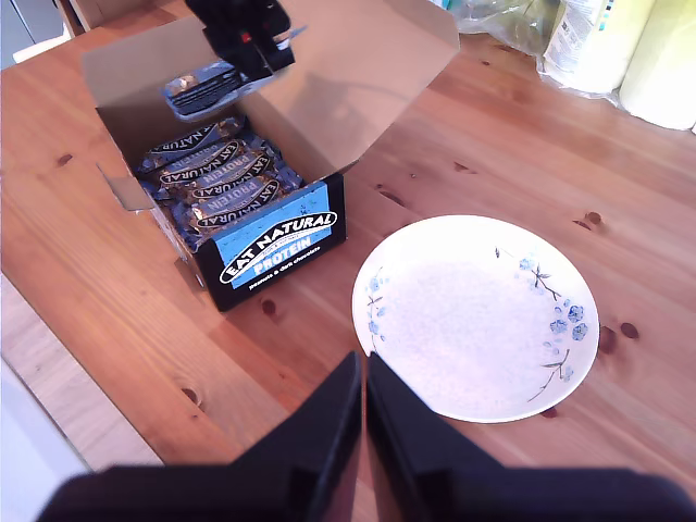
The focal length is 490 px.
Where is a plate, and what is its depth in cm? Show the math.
Position in the image: (470, 305)
Endpoints: (388, 238), (569, 393)
Size in the image = sqrt((569 - 388)^2 + (393 - 238)^2) = 238 px
Actual size: about 19.1 cm
Depth = focal length * actual size / size in the image = 490 * 19.1 / 238 = 39.3 cm
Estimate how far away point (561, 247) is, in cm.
47.8
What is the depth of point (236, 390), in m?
0.399
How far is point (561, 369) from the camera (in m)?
0.381
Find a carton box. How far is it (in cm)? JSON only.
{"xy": [368, 54], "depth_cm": 45.2}
